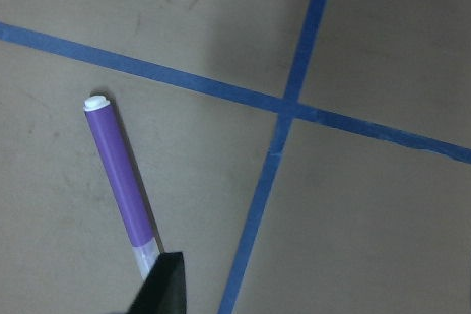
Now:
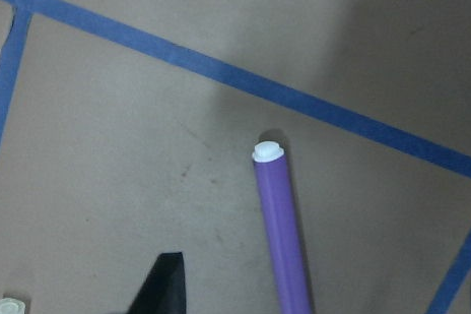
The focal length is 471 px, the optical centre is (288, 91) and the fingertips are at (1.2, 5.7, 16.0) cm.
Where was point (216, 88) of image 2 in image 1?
[47, 58]
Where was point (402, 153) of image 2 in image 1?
[205, 95]
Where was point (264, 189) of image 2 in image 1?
[96, 132]
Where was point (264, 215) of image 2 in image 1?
[100, 154]
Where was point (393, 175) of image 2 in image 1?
[201, 113]
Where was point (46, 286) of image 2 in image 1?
out of view
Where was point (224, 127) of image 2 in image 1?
[58, 89]
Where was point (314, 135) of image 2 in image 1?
[134, 88]
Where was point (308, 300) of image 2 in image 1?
[148, 220]
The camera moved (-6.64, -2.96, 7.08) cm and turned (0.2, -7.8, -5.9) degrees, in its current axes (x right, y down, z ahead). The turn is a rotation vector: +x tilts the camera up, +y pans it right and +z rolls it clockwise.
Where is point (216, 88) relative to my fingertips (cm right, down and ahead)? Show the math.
Match in image 1: (47, 58)
Lens distortion: small
With the camera's turn undone = (47, 58) rotated by (-0.2, 7.8, 5.9) degrees = (127, 41)
Parallax in x = 127 − 216 = -89 px
Pixels from centre = 127 − 288 = -161 px
Depth = (focal length × move right − pixels from centre × move ahead) ÷ parallax = (471 × (-6.64) − (-161) × 7.08) ÷ (-89) = (-3127.44 − (-1139.88)) ÷ (-89) = -1987.56 ÷ (-89) = 22.3 cm
Right of the camera = (x − centre x) × depth ÷ focal length = (216 − 288) × 22.3 ÷ 471 = -3.4 cm
Down from the camera = (y − centre y) × depth ÷ focal length = (88 − 91) × 22.3 ÷ 471 = -0.1 cm
Offset = (right, down, depth) − fingertips = (-3.4, -0.1, 22.3) − (1.2, 5.7, 16.0) = (-4.6, -5.8, 6.3) cm
Is that point where the fingertips would close? no
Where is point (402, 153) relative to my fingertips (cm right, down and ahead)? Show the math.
Match in image 1: (205, 95)
Lens distortion: small
With the camera's turn undone = (205, 95) rotated by (-0.2, 7.8, 5.9) degrees = (270, 91)
Parallax in x = 270 − 402 = -132 px
Pixels from centre = 270 − 288 = -18 px
Depth = (focal length × move right − pixels from centre × move ahead) ÷ parallax = (471 × (-6.64) − (-18) × 7.08) ÷ (-132) = (-3127.44 − (-127.44)) ÷ (-132) = -3000 ÷ (-132) = 22.7 cm
Right of the camera = (x − centre x) × depth ÷ focal length = (402 − 288) × 22.7 ÷ 471 = 5.5 cm
Down from the camera = (y − centre y) × depth ÷ focal length = (153 − 91) × 22.7 ÷ 471 = 3.0 cm
Offset = (right, down, depth) − fingertips = (5.5, 3.0, 22.7) − (1.2, 5.7, 16.0) = (4.3, -2.7, 6.7) cm
Is that point where the fingertips would close? no
